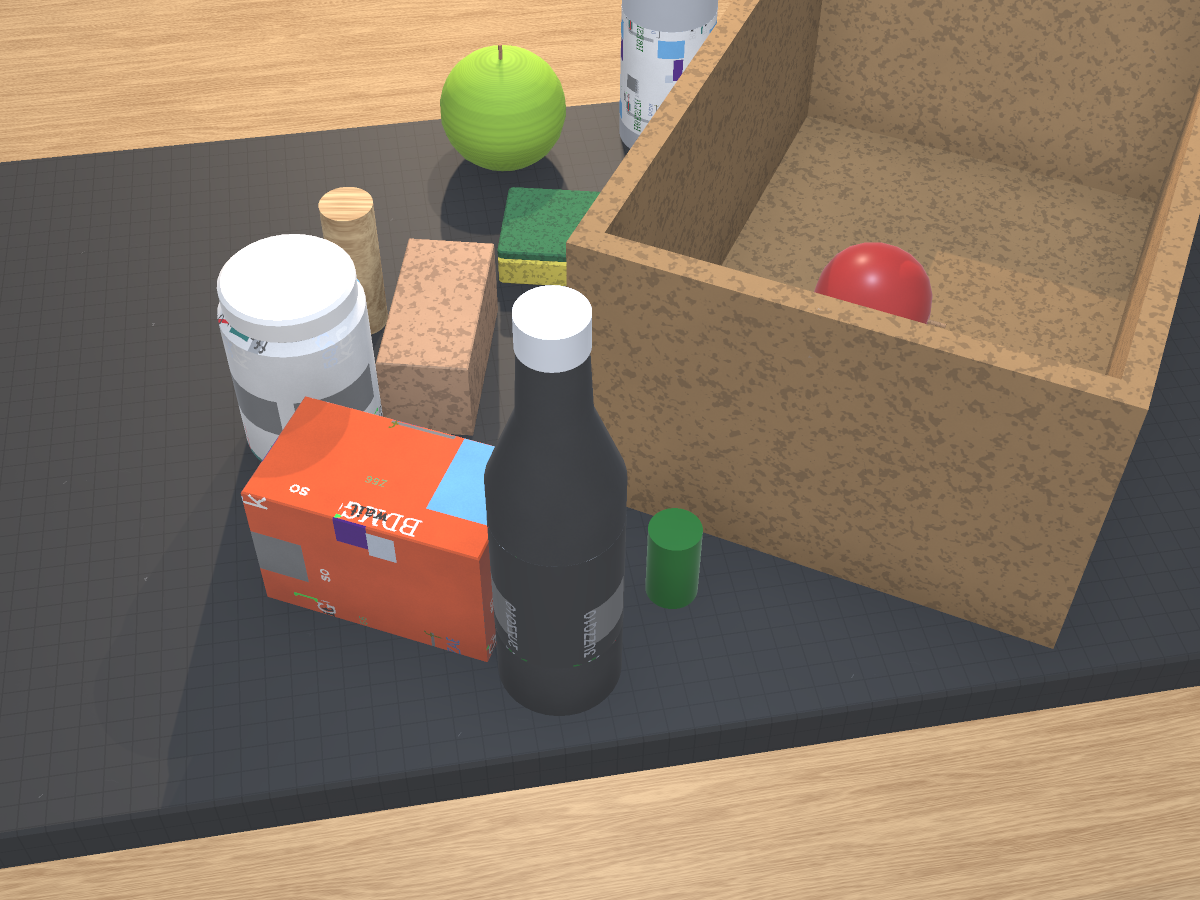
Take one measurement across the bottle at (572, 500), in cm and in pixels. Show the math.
Physical size ≈ 5.8 cm
Edge pixels: (485, 500), (626, 500)
Size in the image = 626 − 485 = 141 px
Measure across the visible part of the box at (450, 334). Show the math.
Physical size ≈ 6.1 cm
Edge pixels: (387, 322), (490, 342)
Size in the image = √((490 − 387)² + (342 − 322)²) = 105 px
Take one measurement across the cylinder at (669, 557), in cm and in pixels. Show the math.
Physical size ≈ 2.5 cm
Edge pixels: (647, 556), (699, 560)
Size in the image = √((699 − 647)² + (560 − 556)²) = 52 px
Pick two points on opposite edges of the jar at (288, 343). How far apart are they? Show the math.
Physical size ≈ 7.2 cm
Edge pixels: (227, 358), (368, 324)
Size in the image = √((368 − 227)² + (358 − 324)²) = 145 px
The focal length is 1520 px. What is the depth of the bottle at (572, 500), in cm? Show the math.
Depth = focal length × physical size / size in the image = 1520 × 5.8 / 141 = 62.5 cm
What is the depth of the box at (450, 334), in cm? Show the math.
Depth = focal length × physical size / size in the image = 1520 × 6.1 / 105 = 88.3 cm
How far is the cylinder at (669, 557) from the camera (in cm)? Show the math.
Depth = focal length × physical size / size in the image = 1520 × 2.5 / 52 = 73.1 cm
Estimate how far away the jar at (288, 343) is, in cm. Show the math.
Depth = focal length × physical size / size in the image = 1520 × 7.2 / 145 = 75.5 cm
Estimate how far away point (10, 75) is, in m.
2.250
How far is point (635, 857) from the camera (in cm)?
141.6
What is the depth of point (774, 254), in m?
0.938
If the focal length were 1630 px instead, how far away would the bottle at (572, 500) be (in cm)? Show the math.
Depth = focal length × physical size / size in the image = 1630 × 5.8 / 141 = 67.0 cm
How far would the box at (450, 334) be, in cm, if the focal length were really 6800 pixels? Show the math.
Depth = focal length × physical size / size in the image = 6800 × 6.1 / 105 = 395.0 cm
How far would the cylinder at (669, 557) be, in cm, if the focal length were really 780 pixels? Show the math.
Depth = focal length × physical size / size in the image = 780 × 2.5 / 52 = 37.5 cm
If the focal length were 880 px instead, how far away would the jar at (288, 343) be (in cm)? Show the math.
Depth = focal length × physical size / size in the image = 880 × 7.2 / 145 = 43.7 cm
